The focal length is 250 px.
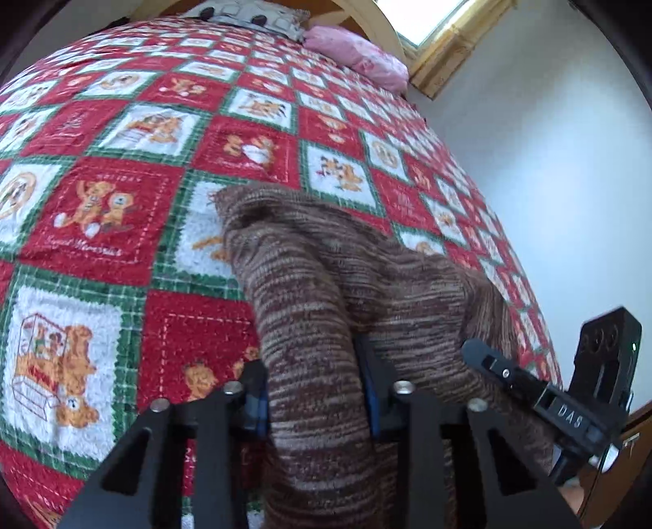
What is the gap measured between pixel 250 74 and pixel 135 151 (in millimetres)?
276

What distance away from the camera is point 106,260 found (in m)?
0.093

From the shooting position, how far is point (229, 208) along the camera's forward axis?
4.72 inches

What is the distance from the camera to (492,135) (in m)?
1.267

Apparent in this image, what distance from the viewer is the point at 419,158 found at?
0.432 m

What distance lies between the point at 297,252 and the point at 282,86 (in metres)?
0.355

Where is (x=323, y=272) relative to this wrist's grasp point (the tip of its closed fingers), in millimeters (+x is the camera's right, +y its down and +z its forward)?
(2, -37, -24)

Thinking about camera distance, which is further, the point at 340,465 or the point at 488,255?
the point at 488,255

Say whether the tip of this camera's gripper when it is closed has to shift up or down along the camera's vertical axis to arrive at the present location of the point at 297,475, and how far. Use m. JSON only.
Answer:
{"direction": "down", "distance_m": 0.028}

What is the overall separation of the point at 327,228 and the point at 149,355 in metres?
0.106

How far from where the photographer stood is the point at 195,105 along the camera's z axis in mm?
182

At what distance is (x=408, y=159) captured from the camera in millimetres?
376

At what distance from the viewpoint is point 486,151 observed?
133.7 cm

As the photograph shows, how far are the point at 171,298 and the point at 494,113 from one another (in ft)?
7.110

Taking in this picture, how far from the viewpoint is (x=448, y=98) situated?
4.321 ft

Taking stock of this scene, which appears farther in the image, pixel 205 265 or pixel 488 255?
pixel 488 255

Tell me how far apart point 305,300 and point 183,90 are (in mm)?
273

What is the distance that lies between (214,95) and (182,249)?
0.211 m

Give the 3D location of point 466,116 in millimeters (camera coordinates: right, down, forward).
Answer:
(1197, -1307, 1440)

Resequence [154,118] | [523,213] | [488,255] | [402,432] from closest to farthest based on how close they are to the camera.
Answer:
[402,432], [154,118], [488,255], [523,213]

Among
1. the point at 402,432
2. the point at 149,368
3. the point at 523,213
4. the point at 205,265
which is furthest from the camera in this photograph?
the point at 523,213

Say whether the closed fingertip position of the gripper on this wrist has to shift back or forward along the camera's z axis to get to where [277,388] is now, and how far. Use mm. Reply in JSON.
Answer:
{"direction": "back", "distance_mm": 54}

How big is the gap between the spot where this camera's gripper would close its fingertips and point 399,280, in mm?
58

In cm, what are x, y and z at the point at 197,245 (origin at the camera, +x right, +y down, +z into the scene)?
(-6.6, -1.8, 12.5)

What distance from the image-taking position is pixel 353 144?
11.27 inches

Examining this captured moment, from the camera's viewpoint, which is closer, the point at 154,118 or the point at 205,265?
the point at 205,265

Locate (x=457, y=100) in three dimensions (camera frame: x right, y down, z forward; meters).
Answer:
(1.065, -1.356, 1.323)
